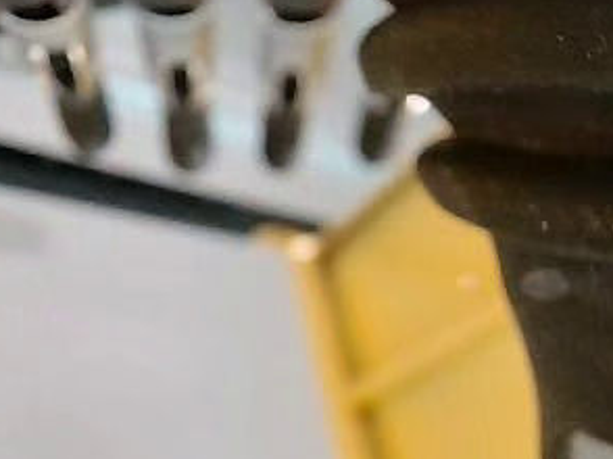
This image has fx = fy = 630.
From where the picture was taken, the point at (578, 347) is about 4 inches away.
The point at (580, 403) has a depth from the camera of 4 inches.
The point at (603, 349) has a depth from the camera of 3 inches.
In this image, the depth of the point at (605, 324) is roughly 3 inches.
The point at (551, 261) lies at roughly 3 inches from the camera.
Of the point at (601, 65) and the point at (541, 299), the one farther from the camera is the point at (541, 299).
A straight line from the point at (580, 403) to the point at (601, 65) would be 2 inches long.
